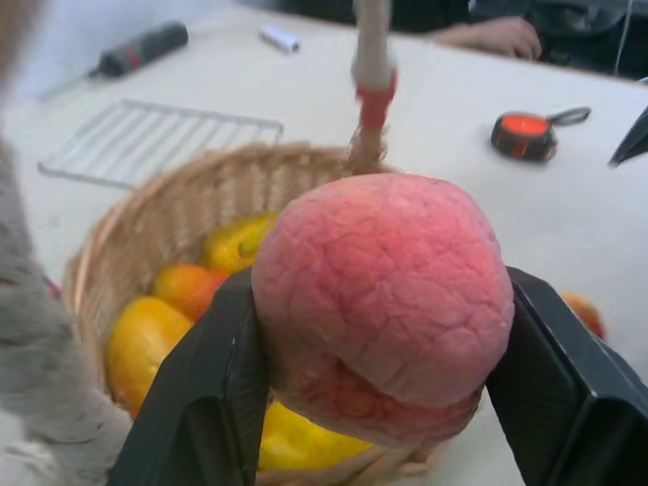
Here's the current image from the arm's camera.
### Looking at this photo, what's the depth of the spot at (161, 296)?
Looks like 236 millimetres.

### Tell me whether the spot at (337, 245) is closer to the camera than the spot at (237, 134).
yep

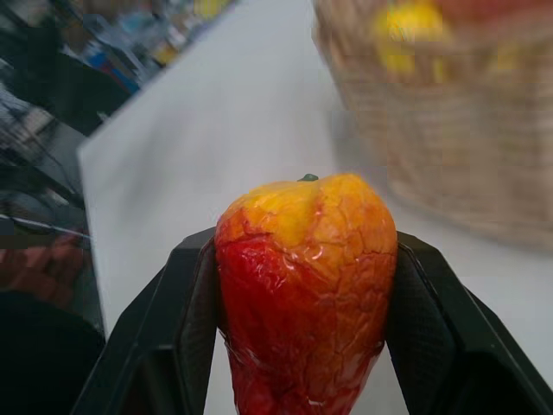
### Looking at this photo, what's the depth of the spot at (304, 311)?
Looks like 66 millimetres.

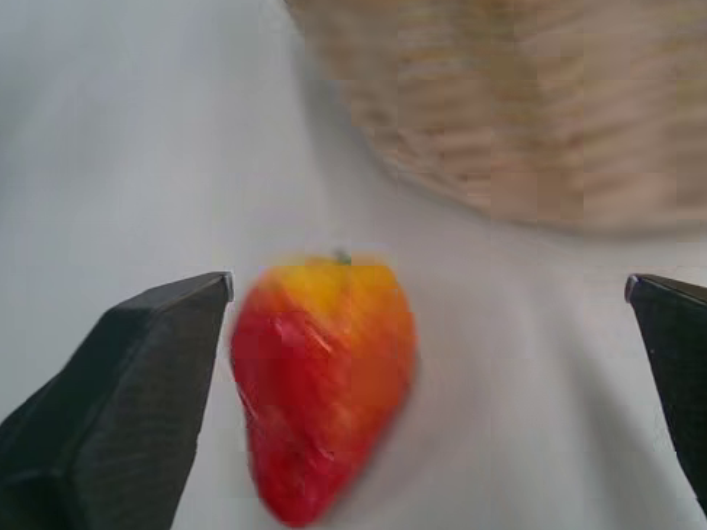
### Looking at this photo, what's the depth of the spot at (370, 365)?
Looks like 152 millimetres.

